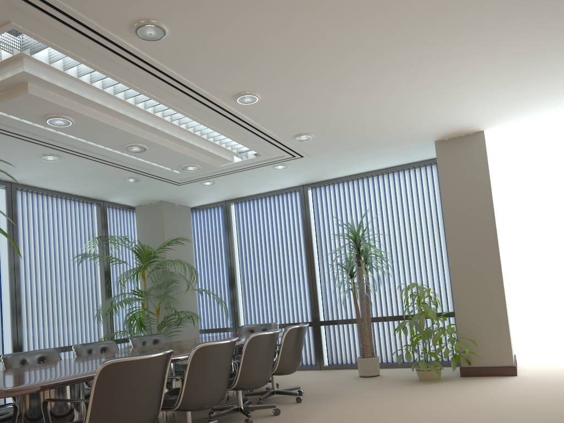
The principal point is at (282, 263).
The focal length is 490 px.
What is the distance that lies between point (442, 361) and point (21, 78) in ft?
20.4

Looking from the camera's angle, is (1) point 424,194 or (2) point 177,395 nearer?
(2) point 177,395

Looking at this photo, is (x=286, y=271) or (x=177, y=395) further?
(x=286, y=271)

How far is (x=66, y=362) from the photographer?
438cm

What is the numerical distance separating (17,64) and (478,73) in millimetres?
3850

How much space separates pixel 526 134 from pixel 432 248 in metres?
1.96

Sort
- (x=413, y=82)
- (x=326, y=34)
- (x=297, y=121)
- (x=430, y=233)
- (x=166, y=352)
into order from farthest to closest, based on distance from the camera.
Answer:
(x=430, y=233) → (x=297, y=121) → (x=413, y=82) → (x=326, y=34) → (x=166, y=352)

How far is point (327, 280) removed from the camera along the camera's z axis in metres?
7.92

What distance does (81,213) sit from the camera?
25.0ft

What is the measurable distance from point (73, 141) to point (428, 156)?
474cm

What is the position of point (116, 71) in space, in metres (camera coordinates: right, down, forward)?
(-1.31, -1.51, 3.83)

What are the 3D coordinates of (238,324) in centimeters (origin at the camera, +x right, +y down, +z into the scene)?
(-77, 107, 849)

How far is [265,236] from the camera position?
8505 millimetres

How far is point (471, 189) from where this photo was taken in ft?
20.1

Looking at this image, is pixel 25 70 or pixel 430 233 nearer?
pixel 25 70

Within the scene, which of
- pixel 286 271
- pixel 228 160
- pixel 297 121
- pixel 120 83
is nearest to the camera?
pixel 120 83

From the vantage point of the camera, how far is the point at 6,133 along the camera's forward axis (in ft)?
15.8

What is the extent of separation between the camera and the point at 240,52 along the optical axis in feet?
12.2

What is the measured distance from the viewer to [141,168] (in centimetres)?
637

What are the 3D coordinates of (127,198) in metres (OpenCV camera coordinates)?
(-2.51, -1.06, 7.89)

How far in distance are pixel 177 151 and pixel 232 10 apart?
2301 mm

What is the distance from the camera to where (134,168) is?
6.31 metres

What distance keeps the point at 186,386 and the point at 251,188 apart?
477cm
